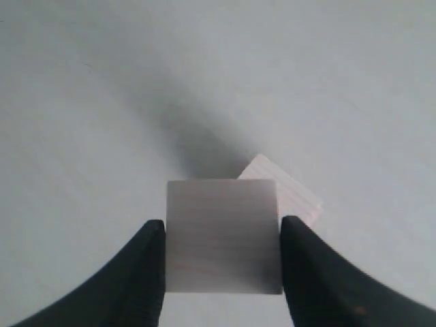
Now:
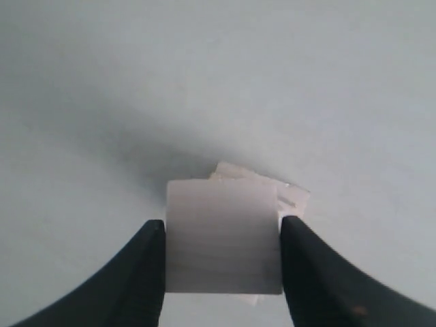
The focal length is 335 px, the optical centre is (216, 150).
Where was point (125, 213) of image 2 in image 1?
[146, 167]
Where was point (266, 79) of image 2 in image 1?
[312, 103]
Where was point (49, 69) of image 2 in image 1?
[127, 18]
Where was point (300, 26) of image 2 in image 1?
[358, 72]
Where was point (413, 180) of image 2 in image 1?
[401, 235]
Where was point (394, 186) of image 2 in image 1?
[384, 233]
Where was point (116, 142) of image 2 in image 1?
[162, 103]
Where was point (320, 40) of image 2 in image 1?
[370, 90]
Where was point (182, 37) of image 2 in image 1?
[255, 40]
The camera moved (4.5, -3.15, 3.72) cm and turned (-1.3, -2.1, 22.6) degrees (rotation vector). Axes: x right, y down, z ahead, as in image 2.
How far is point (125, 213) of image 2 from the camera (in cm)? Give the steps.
In image 1: (146, 167)
Lens distortion: small
Without the rotation = (146, 167) rotated by (1.3, 2.1, -22.6) degrees = (169, 182)
Disparity in x = 169 − 125 = 44 px
Pixels from centre = 169 − 216 = -47 px
Depth = (focal length × move right − pixels from centre × move ahead) / disparity = (335 × 4.5 − (-47) × 3.72) / 44 = (1507.5 − (-174.84)) / 44 = 1682.34 / 44 = 38.2 cm
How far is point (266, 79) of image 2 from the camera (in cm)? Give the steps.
In image 1: (312, 103)
Lens distortion: small
Without the rotation = (312, 103) rotated by (1.3, 2.1, -22.6) degrees = (298, 59)
Disparity in x = 298 − 266 = 32 px
Pixels from centre = 298 − 216 = 82 px
Depth = (focal length × move right − pixels from centre × move ahead) / disparity = (335 × 4.5 − 82 × 3.72) / 32 = (1507.5 − 305.04) / 32 = 1202.46 / 32 = 37.6 cm
